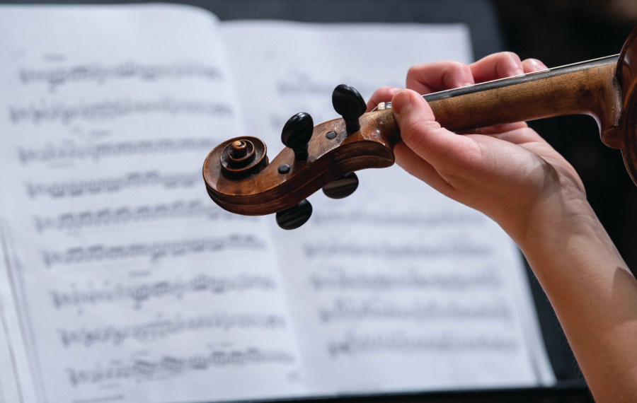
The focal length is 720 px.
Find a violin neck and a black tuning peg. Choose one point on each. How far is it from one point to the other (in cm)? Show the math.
Violin neck: at (536, 98), depth ≈ 38.4 cm
Black tuning peg: at (349, 106), depth ≈ 37.2 cm
Gap in the image plane ≈ 10.1 cm
Depth gap = 38.4 − 37.2 = 1.2 cm
Total distance = √(gap in the image plane² + depth gap²) = √(10.1² + 1.2²) = 10.2 cm
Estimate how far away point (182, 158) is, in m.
0.557
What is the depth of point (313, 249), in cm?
57.1
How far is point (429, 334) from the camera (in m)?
0.558
